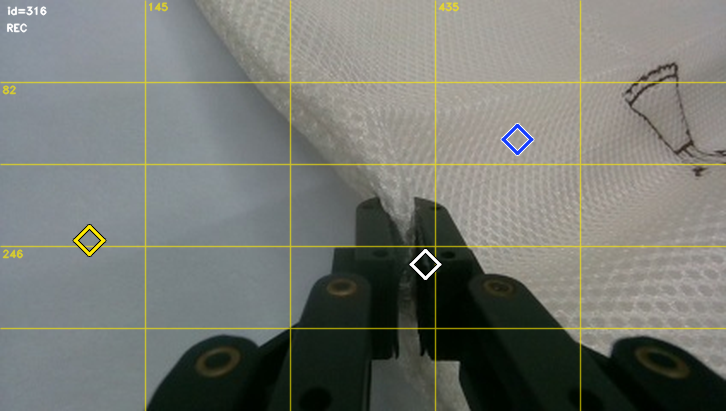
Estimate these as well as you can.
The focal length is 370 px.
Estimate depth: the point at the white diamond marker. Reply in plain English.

It's about 79 millimeters away.

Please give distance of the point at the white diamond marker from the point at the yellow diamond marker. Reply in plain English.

Roughly 101 millimeters in a straight line.

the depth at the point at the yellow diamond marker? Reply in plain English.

The camera is 111 millimeters from the point at the yellow diamond marker.

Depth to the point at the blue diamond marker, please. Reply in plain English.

Its depth is about 168 millimeters.

